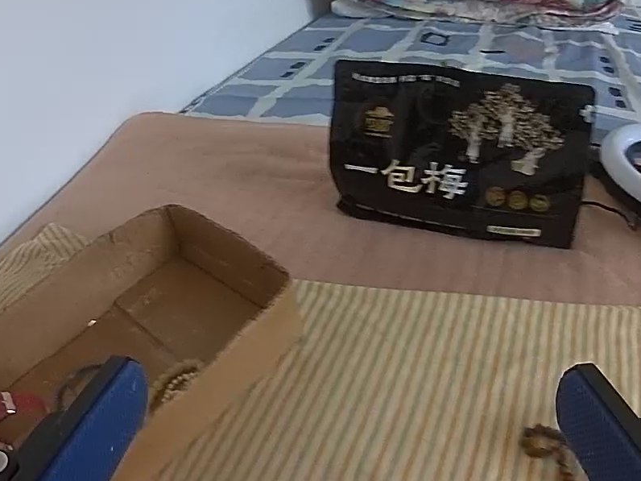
Q1. A card covers exactly one half of the image, left or right. Which half must it be if the black pouch is hidden?
A1. right

Q2. To keep a napkin apart from the cardboard box at (166, 290), which side of the photo, left or right, should it be placed on?
A2. right

Q3. Which direction, left or right, would you tug the black pouch to get it farther from the middle of the image?
A3. right

